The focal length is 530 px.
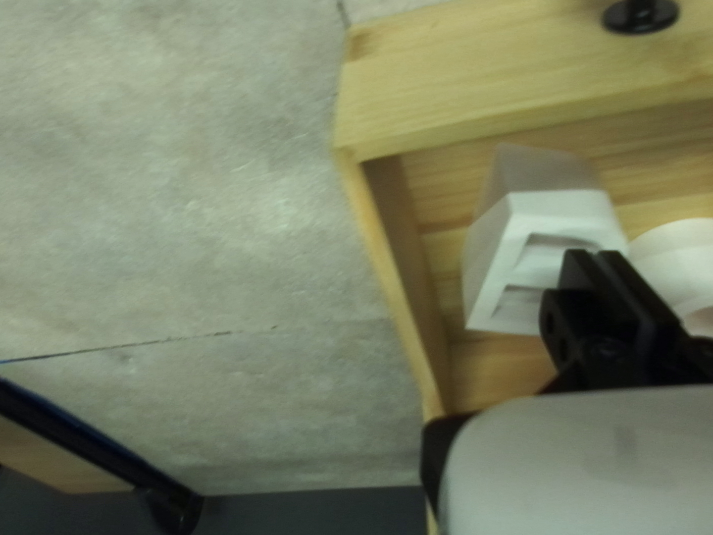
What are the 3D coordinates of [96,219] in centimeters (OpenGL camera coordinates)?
(-12.1, 2.2, -25.2)

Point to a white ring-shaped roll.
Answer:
[705,262]

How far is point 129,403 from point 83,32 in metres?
0.306

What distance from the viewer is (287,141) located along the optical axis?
21.0 cm

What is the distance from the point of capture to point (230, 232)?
254mm

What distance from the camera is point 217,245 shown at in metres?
0.262

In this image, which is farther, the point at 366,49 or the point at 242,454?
the point at 242,454

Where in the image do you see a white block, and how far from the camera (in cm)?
(536, 228), 17.3 cm

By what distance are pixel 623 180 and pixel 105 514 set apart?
66.9cm

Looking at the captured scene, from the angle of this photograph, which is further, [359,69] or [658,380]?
[359,69]

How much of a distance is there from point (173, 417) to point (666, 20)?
1.367ft

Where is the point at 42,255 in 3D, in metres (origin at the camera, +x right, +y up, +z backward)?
(-0.160, 0.006, -0.276)

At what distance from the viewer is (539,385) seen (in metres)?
0.257

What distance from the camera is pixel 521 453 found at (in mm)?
73

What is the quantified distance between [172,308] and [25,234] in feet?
0.268

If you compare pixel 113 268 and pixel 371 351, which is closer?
pixel 113 268

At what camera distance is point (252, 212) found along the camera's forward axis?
0.243 meters

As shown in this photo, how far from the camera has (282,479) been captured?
54.1cm

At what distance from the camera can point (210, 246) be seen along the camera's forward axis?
0.263m
